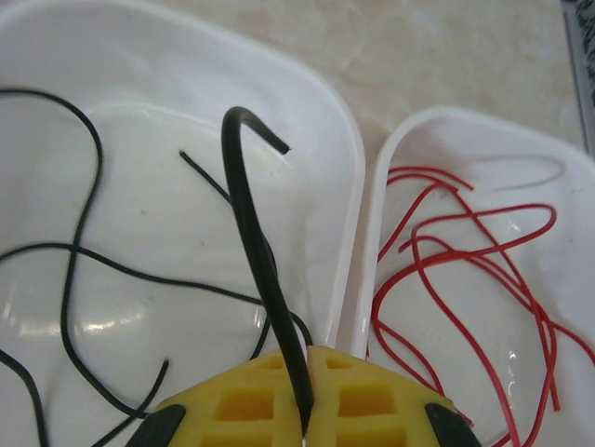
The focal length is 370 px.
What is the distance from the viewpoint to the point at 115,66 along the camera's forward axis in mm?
180

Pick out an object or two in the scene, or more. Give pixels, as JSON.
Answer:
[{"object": "black cable", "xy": [266, 270]}]

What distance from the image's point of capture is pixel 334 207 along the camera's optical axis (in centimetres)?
18.1

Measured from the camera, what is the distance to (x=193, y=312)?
0.653ft

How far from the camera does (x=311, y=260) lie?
0.193 metres

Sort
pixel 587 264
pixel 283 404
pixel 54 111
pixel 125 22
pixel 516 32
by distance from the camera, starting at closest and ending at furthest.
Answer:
pixel 283 404
pixel 125 22
pixel 54 111
pixel 587 264
pixel 516 32

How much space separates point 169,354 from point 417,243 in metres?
0.165

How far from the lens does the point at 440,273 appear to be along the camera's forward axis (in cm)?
24.4

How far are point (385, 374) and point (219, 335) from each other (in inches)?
5.64

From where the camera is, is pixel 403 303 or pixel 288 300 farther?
pixel 403 303

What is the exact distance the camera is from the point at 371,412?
72 mm

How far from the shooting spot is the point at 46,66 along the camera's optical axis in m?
0.160

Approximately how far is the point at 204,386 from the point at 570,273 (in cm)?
25.1

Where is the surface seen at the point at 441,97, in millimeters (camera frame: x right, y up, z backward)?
(106, 96, -269)

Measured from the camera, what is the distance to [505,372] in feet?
0.806

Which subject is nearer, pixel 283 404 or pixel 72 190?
pixel 283 404

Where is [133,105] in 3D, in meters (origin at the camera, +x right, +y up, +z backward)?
(-0.091, 0.068, -0.202)

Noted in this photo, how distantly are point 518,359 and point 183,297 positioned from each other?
22.4cm
